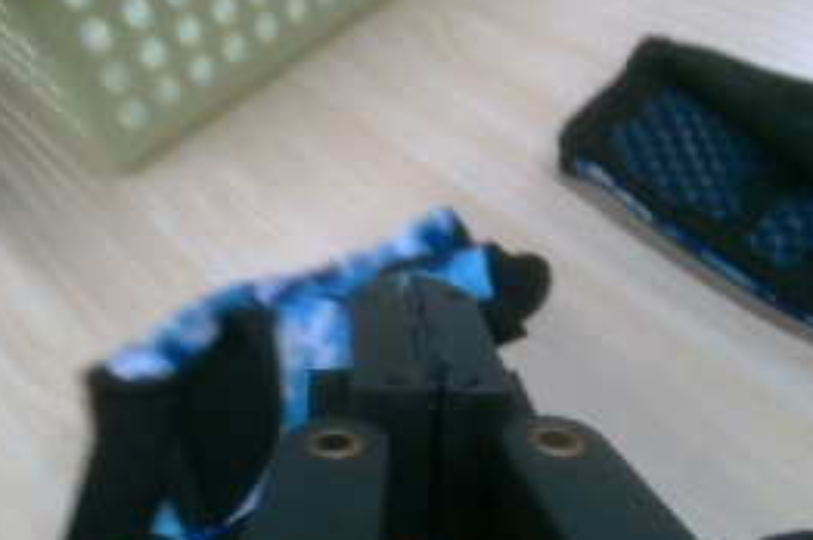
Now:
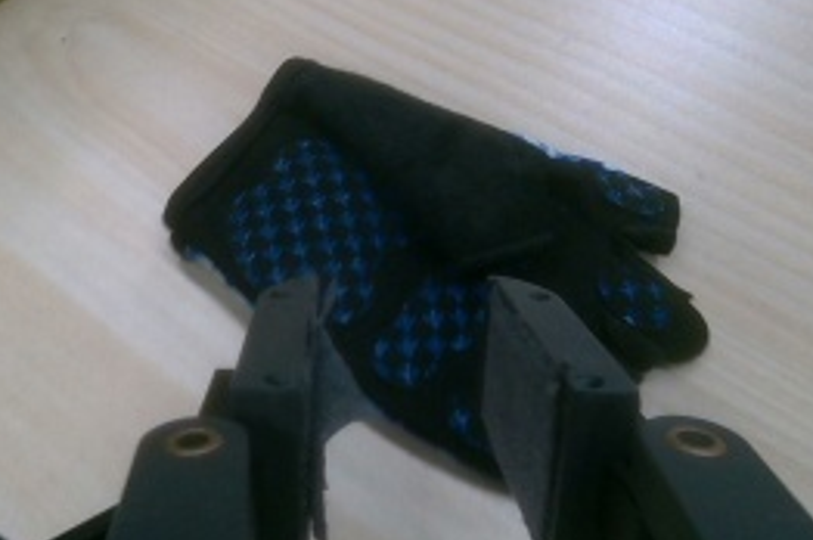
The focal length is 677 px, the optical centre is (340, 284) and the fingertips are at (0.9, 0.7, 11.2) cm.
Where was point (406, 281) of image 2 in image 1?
[766, 195]
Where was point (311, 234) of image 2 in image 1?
[683, 155]
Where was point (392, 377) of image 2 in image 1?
[767, 258]
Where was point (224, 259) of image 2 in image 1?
[615, 167]
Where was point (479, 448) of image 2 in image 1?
out of view
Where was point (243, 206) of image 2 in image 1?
[624, 133]
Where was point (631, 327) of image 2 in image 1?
out of view
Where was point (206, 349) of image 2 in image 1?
[591, 238]
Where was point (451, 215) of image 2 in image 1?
[811, 146]
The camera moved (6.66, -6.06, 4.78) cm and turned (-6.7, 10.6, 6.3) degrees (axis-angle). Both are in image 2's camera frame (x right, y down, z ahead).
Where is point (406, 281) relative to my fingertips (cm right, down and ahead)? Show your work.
Match in image 1: (766, 195)
Lens distortion: small
With the camera's turn undone = (766, 195) rotated by (6.7, -10.6, -6.3) degrees = (601, 88)
Parallax in x = 601 - 406 = 195 px
Pixels from centre = 601 - 340 = 261 px
Depth = (focal length * move right - pixels from centre * move ahead) / parallax = (677 * 6.66 - 261 * 4.78) / 195 = (4508.82 - 1247.58) / 195 = 3261.24 / 195 = 16.7 cm
Right of the camera = (x - centre x) * depth / focal length = (406 - 340) * 16.7 / 677 = 1.6 cm
Down from the camera = (y - centre y) * depth / focal length = (281 - 284) * 16.7 / 677 = -0.1 cm
Offset = (right, down, depth) - fingertips = (1.6, -0.1, 16.7) - (0.9, 0.7, 11.2) = (0.7, -0.8, 5.5) cm
Between the fingers? no
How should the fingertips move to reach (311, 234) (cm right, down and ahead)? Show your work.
Match in image 1: (683, 155)
Lens distortion: small
With the camera's turn undone = (683, 155) rotated by (6.7, -10.6, -6.3) degrees = (526, 54)
Parallax in x = 526 - 311 = 215 px
Pixels from centre = 526 - 340 = 186 px
Depth = (focal length * move right - pixels from centre * move ahead) / parallax = (677 * 6.66 - 186 * 4.78) / 215 = (4508.82 - 889.08) / 215 = 3619.74 / 215 = 16.8 cm
Right of the camera = (x - centre x) * depth / focal length = (311 - 340) * 16.8 / 677 = -0.7 cm
Down from the camera = (y - centre y) * depth / focal length = (234 - 284) * 16.8 / 677 = -1.2 cm
Offset = (right, down, depth) - fingertips = (-0.7, -1.2, 16.8) - (0.9, 0.7, 11.2) = (-1.6, -1.9, 5.6) cm
Between the fingers? no
